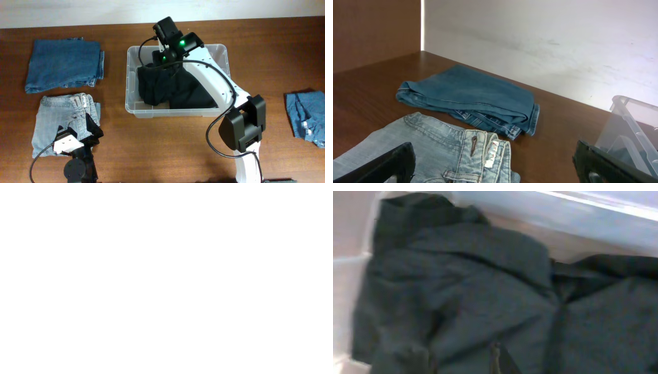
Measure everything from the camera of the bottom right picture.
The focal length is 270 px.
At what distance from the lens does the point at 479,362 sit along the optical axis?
0.190 metres

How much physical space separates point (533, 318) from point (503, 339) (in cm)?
2.5

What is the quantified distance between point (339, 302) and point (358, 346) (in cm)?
5.8

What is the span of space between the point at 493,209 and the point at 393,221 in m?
0.086

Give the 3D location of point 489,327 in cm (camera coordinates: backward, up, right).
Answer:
(-18.9, -3.0, -0.5)

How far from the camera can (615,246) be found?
0.763ft

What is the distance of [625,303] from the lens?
7.68 inches

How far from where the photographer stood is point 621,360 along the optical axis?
20.0cm

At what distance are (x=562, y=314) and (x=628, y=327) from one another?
4.2 cm

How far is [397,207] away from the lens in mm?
213

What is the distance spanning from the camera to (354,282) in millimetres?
246

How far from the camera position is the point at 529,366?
19.6cm

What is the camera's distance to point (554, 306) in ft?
0.637

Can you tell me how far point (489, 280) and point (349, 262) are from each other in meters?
0.149

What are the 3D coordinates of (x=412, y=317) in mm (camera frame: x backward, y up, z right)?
(-193, -26, -61)

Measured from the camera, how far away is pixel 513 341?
0.630ft

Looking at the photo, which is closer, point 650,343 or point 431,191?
point 650,343

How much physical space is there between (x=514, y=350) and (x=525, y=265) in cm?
5.9

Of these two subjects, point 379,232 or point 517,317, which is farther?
point 379,232

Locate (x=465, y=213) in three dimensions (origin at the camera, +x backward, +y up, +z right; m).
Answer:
(-0.204, 0.054, -0.024)
